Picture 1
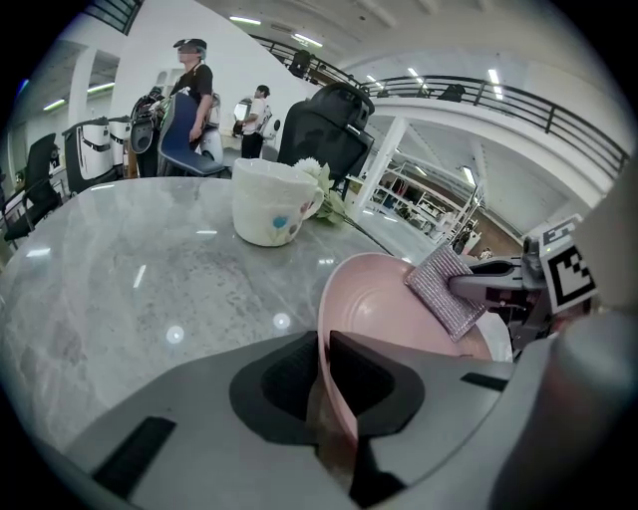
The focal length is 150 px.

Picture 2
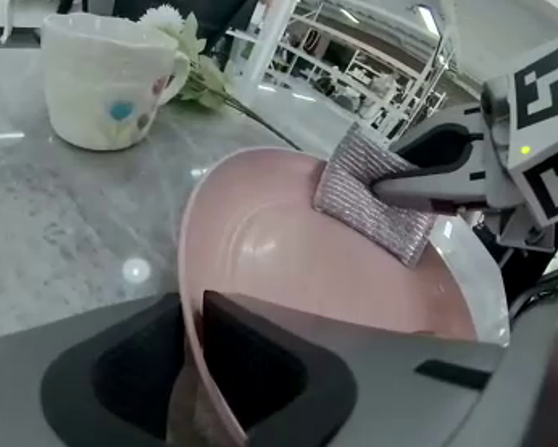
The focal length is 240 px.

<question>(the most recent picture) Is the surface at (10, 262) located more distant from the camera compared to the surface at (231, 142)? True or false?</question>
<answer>False.</answer>
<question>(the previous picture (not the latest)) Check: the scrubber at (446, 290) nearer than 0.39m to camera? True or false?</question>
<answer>True.</answer>
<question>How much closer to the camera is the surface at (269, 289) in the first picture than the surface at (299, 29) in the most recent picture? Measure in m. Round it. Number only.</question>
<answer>2.84</answer>
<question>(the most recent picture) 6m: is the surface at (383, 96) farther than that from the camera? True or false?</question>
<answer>False.</answer>
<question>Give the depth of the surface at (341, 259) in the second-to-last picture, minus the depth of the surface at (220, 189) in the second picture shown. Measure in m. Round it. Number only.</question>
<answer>0.08</answer>
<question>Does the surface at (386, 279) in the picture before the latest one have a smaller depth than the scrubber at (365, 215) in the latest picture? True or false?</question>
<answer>True.</answer>
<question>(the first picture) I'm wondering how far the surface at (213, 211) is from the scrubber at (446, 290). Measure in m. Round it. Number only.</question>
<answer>0.37</answer>
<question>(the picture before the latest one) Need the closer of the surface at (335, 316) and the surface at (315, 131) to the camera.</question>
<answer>surface at (335, 316)</answer>
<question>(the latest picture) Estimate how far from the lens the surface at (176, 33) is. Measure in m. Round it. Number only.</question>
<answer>0.22</answer>
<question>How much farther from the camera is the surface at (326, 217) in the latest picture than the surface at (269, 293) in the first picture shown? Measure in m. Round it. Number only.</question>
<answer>0.09</answer>
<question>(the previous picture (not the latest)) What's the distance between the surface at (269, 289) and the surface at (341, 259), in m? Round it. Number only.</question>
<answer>0.12</answer>
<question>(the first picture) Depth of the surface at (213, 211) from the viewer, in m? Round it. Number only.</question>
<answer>0.20</answer>
